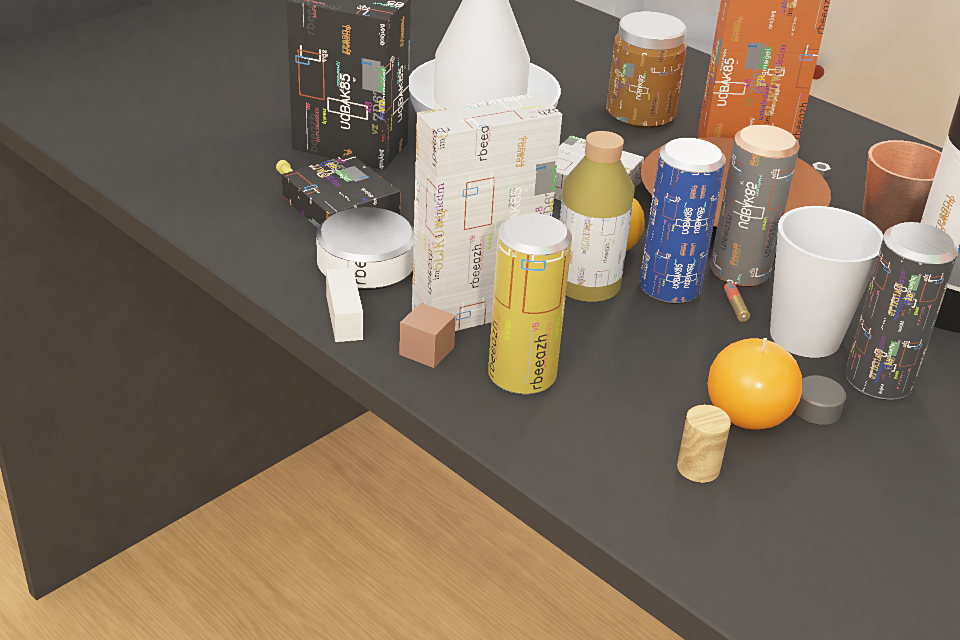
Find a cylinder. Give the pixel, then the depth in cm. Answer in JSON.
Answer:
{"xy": [820, 400], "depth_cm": 93.3}

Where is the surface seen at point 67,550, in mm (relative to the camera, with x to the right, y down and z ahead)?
(-608, 340, 1841)

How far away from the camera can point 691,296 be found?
1057 mm

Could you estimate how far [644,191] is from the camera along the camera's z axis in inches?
47.80

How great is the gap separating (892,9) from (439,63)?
4.922 ft

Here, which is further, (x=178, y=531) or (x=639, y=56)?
(x=178, y=531)

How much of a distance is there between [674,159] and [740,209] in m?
0.091

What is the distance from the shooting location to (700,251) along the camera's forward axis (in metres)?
1.031

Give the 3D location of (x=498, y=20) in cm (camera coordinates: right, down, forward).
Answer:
(1.4, -23.1, 96.3)

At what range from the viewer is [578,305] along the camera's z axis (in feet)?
3.450

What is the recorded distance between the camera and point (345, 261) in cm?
103.5

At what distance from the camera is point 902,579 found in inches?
32.19

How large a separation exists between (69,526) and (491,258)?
42.97 inches

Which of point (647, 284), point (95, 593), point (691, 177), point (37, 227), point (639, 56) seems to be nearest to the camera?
point (691, 177)

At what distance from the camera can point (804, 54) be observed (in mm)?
1222

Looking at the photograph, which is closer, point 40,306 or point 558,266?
point 558,266

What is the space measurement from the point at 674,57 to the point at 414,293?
0.439 metres

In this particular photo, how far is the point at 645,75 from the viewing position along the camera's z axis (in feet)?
4.206
